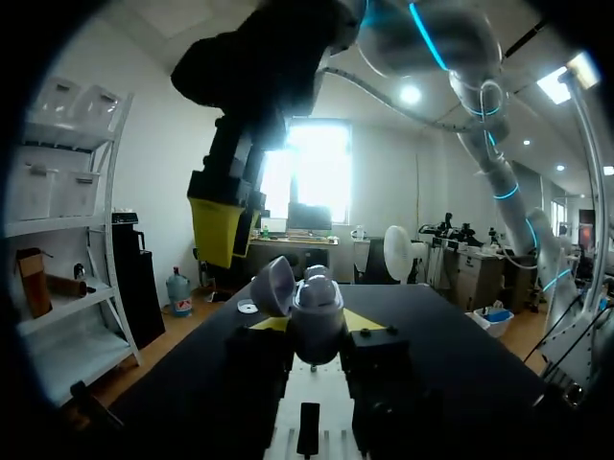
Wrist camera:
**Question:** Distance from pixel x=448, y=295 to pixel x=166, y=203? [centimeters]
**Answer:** About 320.3 centimeters, straight-line.

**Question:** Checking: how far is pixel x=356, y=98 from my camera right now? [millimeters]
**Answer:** Pixel x=356, y=98 sits about 2054 millimeters away.

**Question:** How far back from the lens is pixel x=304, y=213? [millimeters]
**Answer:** Depth: 2624 millimeters.

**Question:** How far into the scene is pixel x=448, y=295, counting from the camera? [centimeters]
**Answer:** Pixel x=448, y=295 sits about 179.1 centimeters away.

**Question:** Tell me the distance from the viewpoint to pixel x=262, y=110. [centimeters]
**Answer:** Depth: 8.6 centimeters.

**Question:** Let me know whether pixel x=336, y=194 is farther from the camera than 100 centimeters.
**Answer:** Yes.

